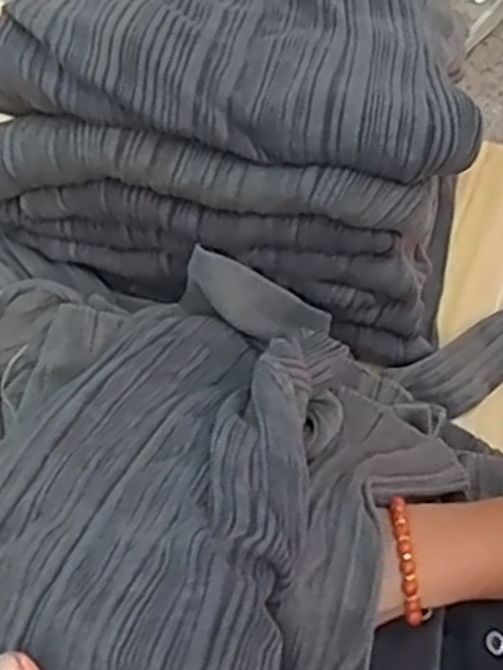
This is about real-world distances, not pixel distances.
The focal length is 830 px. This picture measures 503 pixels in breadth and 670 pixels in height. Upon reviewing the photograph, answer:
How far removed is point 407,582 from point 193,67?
0.943 ft

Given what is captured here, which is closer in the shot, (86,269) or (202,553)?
(202,553)

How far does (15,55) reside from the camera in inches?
18.04

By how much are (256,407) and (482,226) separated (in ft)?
0.864

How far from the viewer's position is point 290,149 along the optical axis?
43.8cm

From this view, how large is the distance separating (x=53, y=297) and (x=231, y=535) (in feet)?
0.703

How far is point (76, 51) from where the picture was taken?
444 millimetres

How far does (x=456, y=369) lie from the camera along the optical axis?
546 millimetres

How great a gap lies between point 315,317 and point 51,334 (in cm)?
16.7

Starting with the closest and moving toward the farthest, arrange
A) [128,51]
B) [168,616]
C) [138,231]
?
[168,616] → [128,51] → [138,231]

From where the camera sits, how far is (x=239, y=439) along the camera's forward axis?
0.430 meters

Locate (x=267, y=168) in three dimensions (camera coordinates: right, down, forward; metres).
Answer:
(0.009, -0.093, 0.455)

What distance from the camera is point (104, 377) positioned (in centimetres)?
49.5

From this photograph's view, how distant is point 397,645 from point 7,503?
0.717 ft

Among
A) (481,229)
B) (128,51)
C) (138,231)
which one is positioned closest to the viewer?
(128,51)

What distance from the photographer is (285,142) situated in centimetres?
43.6

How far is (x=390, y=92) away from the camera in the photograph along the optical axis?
0.433 meters

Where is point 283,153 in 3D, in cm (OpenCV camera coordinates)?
(1.7, -9.9, 44.2)

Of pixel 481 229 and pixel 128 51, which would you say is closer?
pixel 128 51

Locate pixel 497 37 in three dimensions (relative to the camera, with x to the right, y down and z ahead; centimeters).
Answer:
(50.9, -61.7, 164.1)

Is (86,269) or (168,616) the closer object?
(168,616)

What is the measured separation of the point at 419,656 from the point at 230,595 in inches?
5.24

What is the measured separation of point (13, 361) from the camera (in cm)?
55.1
